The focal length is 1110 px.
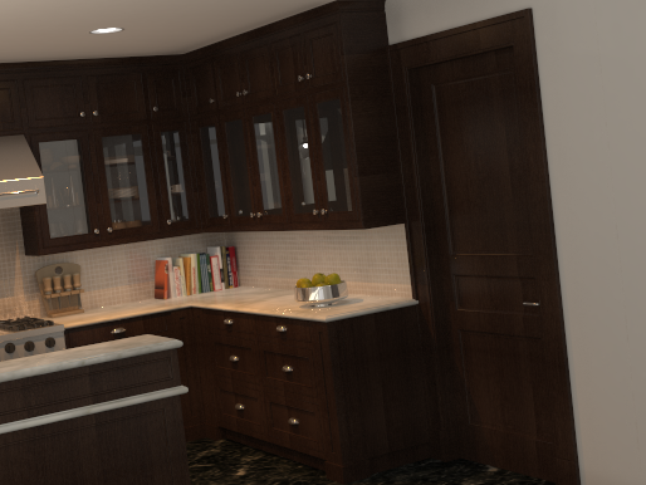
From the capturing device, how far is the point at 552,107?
5174 mm

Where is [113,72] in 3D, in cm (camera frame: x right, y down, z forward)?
(-141, -115, 740)

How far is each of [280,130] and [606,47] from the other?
2383 millimetres

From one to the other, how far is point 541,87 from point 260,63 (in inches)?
85.2

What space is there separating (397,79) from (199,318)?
2.20 metres

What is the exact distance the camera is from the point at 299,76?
21.0ft

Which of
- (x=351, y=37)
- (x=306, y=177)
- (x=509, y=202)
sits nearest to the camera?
(x=509, y=202)

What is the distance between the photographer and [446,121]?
19.6 ft

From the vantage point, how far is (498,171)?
18.7 feet

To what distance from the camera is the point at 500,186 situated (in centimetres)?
569

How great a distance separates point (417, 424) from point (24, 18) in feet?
9.97

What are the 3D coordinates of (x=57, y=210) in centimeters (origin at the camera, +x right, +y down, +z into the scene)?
(-174, -21, 720)

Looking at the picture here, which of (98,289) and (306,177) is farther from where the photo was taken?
(98,289)

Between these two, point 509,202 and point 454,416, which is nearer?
point 509,202

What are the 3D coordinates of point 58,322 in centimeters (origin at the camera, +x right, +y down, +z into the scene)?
(-169, 51, 706)

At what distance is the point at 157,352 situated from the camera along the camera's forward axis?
4326 millimetres

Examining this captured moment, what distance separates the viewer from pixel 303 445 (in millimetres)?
6344

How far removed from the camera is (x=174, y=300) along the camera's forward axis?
24.8 feet

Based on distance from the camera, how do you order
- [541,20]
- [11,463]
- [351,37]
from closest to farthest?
[11,463] → [541,20] → [351,37]

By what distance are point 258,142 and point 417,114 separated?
127 cm

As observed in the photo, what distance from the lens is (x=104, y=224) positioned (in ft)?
24.2

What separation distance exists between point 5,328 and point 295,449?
6.65 feet

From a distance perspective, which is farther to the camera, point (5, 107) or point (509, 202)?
point (5, 107)
